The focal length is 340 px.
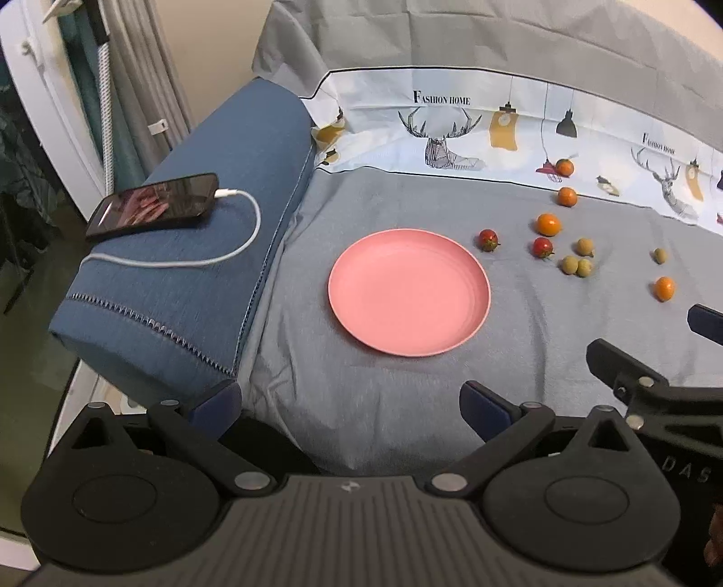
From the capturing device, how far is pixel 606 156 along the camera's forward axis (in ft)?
1.891

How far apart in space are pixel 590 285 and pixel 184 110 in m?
1.145

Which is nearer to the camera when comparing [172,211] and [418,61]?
[172,211]

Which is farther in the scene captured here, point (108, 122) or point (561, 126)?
point (561, 126)

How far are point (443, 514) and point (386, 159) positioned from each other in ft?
2.129

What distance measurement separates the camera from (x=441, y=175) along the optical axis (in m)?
0.581

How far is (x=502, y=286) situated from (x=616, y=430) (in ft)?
1.228

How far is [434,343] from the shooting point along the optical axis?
372 millimetres

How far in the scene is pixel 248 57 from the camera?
0.735m

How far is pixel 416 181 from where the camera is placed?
571 millimetres

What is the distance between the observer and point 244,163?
403 millimetres

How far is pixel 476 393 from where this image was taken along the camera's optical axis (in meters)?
0.122

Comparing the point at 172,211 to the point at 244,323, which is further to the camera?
the point at 244,323

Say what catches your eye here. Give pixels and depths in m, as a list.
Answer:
- phone (154,206): 0.302 m
- printed cloth (475,131): 0.629 m
- pink plate (409,294): 0.416 m

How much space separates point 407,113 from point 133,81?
657 mm

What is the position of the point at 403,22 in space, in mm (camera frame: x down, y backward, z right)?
(-559, -495, 100)

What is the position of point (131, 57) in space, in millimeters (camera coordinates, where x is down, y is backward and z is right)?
(-547, -473, -496)

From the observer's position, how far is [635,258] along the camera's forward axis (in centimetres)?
42.3
